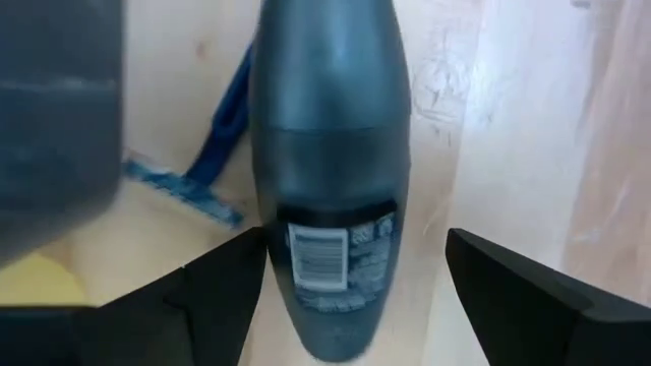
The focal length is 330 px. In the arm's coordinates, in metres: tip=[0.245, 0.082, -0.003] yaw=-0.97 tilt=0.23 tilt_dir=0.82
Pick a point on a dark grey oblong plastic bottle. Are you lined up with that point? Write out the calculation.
Dark grey oblong plastic bottle: at (331, 111)
Going straight down, the gripper lands at: (358, 240)
Offset right in the image ≈ -0.008 m
Offset up in the image ≈ 0.039 m
Image right, in the arm's axes = (cos(yaw), sin(yaw)) = (cos(-0.97), sin(-0.97)) = (0.565, -0.825)
Image up, in the arm's axes = (-sin(yaw), cos(yaw)) = (0.825, 0.565)
Move = offset right * image right + offset up * image up = -0.008 * (0.565, -0.825) + 0.039 * (0.825, 0.565) = (0.028, 0.029) m
New position = tip + move = (0.245, 0.082) + (0.028, 0.029) = (0.273, 0.111) m
Length of the move = sqrt(0.028^2 + 0.029^2) = 0.040 m
Lined up (within 0.02 m)? 0.040 >= 0.02, so no
